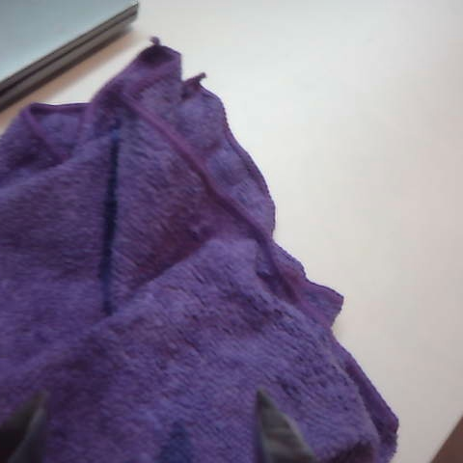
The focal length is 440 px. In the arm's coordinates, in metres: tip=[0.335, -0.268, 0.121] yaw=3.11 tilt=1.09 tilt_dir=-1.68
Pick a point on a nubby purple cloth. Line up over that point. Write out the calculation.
Nubby purple cloth: at (128, 288)
Where the gripper would land: (135, 445)
Error right in the image ≈ -0.008 m
Error up in the image ≈ 0.054 m
Image right, in the arm's axes = (cos(yaw), sin(yaw)) = (cos(3.11), sin(3.11)) = (-1.000, 0.032)
Image up, in the arm's axes = (-sin(yaw), cos(yaw)) = (-0.032, -1.000)
Move = error right × image right + error up × image up = -0.008 × (-1.000, 0.032) + 0.054 × (-0.032, -1.000) = (0.006, -0.054) m
New position = tip + move = (0.335, -0.268) + (0.006, -0.054) = (0.341, -0.322) m
Length of the move = √(0.006² + (-0.054)²) = 0.054 m
Already lined up (within 0.02 m)? 0.054 ≥ 0.02, so no
